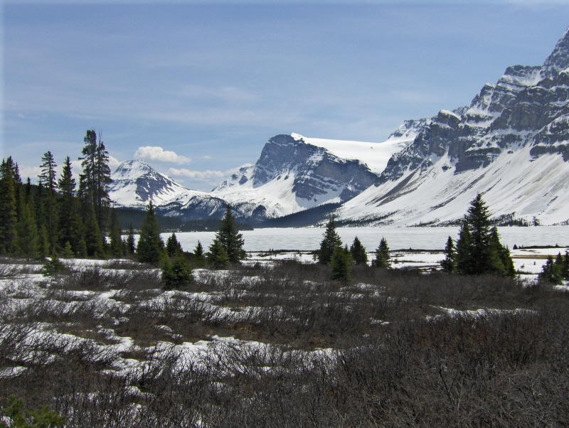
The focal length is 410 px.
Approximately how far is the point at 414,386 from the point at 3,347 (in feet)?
23.5

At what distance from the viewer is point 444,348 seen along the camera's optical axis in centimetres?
812

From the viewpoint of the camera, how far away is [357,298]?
1741 cm

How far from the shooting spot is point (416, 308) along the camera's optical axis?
50.8 ft

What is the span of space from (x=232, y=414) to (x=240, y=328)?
260 inches

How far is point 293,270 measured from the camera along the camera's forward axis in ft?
97.1

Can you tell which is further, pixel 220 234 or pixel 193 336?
pixel 220 234

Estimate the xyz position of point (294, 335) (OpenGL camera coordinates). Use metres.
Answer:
(0.28, -3.34, -11.30)

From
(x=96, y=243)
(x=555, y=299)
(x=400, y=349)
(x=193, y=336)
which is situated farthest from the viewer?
(x=96, y=243)

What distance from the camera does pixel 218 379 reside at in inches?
286

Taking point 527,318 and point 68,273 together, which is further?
point 68,273

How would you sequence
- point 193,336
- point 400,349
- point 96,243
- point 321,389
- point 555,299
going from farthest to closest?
1. point 96,243
2. point 555,299
3. point 193,336
4. point 400,349
5. point 321,389

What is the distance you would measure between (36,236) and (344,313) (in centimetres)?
3349

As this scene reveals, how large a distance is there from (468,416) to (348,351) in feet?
12.9

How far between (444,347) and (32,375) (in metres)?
7.42

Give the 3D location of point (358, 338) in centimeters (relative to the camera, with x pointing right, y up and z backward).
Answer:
(186, -310, -1033)

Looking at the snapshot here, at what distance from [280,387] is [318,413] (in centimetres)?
147

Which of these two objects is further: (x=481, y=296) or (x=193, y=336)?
(x=481, y=296)

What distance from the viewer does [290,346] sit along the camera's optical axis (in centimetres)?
1012

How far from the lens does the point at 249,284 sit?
20.2 m

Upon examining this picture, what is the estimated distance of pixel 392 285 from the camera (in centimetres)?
2361

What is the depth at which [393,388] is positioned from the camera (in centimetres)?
623

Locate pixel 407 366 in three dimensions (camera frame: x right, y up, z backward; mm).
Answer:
(2090, -2583, -6996)
